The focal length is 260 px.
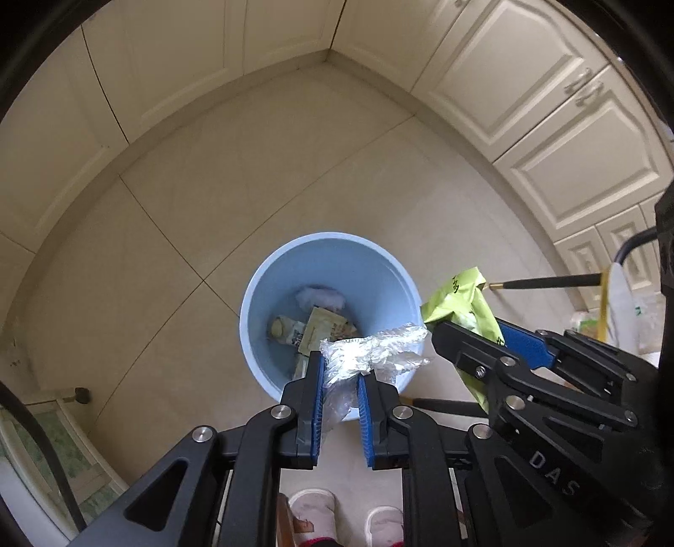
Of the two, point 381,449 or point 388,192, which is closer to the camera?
point 381,449

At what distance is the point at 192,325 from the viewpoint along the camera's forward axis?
556mm

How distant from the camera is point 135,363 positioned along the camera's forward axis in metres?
0.500

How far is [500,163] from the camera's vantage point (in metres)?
0.842

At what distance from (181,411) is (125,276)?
36.0 centimetres

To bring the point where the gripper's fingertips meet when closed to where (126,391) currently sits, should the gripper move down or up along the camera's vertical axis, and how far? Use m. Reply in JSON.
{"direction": "down", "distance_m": 0.191}

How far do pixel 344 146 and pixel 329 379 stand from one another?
2.710ft

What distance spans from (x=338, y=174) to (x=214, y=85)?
480mm

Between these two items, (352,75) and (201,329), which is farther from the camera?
(352,75)

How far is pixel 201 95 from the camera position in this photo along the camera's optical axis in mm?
547

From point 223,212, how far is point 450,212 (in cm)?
68.2

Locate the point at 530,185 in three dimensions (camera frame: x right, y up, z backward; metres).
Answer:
(0.808, 0.456, -0.801)

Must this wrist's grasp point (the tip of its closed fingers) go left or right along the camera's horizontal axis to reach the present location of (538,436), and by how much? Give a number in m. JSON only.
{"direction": "right", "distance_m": 0.059}

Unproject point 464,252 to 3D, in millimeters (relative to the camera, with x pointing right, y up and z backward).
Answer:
(417, 142, -767)

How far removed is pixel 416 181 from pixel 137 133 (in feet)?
2.779

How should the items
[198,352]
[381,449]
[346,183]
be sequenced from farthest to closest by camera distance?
[346,183] → [198,352] → [381,449]

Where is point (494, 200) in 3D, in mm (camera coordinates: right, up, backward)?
(638, 378, -865)

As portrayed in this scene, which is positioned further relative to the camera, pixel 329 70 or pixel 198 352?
pixel 329 70

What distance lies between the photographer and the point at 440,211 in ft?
2.548

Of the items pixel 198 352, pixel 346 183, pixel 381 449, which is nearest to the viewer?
pixel 381 449

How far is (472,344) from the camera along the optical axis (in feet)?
0.370

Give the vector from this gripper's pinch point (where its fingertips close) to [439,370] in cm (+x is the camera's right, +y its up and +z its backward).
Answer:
(29.8, -16.8, -55.4)

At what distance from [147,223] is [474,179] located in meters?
1.107

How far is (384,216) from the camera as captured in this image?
728 mm

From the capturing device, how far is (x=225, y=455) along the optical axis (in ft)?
0.203

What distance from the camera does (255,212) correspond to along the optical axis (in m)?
0.648

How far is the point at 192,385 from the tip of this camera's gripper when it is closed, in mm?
537
